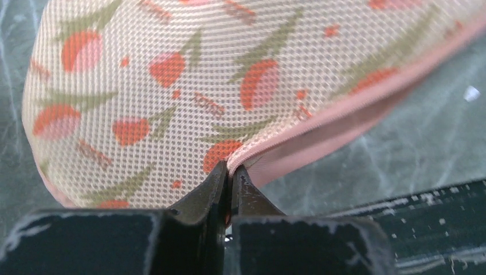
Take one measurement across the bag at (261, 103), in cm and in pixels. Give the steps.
Actual size ≈ 28.5 cm
Edges: (23, 103), (396, 103)
Size in pixels = 396 - 23 = 373 px
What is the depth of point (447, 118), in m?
0.192
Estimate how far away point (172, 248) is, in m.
0.039
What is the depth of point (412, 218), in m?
0.212
